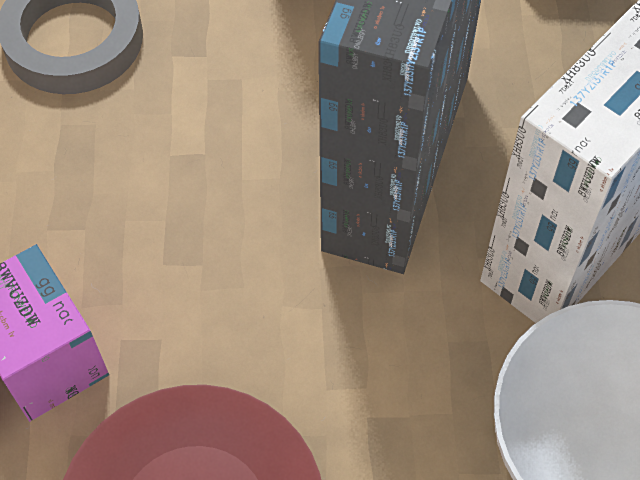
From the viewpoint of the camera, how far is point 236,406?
75.9 cm

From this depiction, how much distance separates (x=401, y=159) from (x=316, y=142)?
19.2cm

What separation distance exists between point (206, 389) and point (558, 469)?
237mm

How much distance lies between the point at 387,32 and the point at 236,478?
308mm

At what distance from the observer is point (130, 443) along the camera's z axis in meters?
0.753

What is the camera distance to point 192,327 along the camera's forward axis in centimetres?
80.7

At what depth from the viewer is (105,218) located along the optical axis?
85.1 cm

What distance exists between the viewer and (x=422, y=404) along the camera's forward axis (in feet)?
2.551

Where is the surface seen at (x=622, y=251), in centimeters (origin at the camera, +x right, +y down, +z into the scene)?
(21.9, 0.8, 82.9)

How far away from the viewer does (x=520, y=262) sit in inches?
30.01

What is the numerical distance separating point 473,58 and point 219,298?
0.290 m

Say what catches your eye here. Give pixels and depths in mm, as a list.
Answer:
- box [387, 119]: 670 mm

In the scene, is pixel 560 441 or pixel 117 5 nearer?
pixel 560 441

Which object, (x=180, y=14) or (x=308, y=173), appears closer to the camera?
(x=308, y=173)

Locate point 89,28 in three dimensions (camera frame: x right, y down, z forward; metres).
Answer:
(-0.189, -0.173, 0.940)

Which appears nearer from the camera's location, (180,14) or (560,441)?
(560,441)

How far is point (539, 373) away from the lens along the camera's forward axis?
30.00 inches

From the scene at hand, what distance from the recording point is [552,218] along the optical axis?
69.7cm
